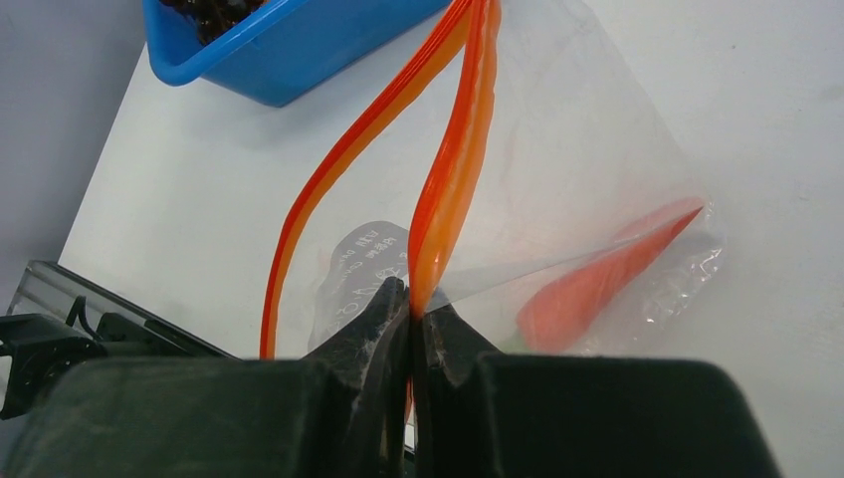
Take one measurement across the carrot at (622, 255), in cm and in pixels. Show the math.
Real size ≈ 16.1 cm
Edges: (526, 344), (684, 199)
Size in pixels = sqrt((684 - 526)^2 + (344 - 199)^2) = 214 px
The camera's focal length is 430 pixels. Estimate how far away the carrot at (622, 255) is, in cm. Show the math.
Distance = focal length * real size / size in pixels = 430 * 16.1 / 214 = 32.4 cm
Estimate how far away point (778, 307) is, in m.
0.286
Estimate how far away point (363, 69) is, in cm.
45.2
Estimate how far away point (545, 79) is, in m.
0.376
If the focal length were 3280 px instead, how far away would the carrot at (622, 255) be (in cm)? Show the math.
Distance = focal length * real size / size in pixels = 3280 * 16.1 / 214 = 246.8 cm
